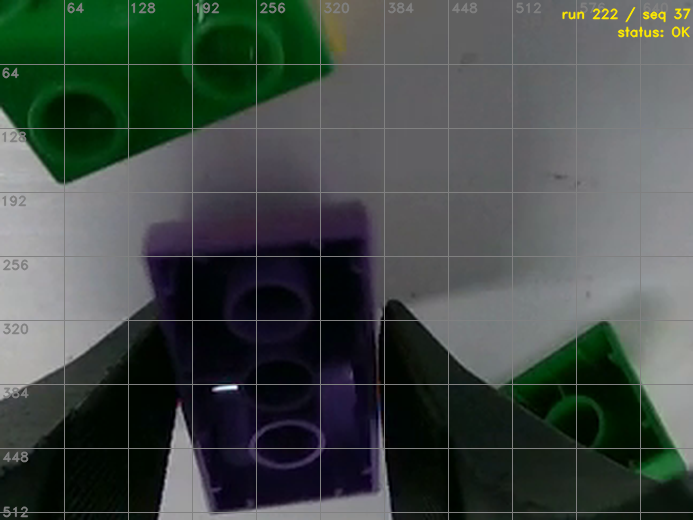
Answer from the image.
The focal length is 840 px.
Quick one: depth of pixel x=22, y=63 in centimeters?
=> About 7.5 cm
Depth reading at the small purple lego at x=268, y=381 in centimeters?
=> About 13.4 cm
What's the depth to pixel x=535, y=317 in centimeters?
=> About 16.4 cm
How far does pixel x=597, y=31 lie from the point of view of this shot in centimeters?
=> About 12.4 cm
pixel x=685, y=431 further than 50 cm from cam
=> No
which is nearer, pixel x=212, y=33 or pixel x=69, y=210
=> Pixel x=212, y=33
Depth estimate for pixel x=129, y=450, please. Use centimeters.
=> About 10.4 cm
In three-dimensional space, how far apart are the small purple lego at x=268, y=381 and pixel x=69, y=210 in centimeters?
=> About 4.2 cm
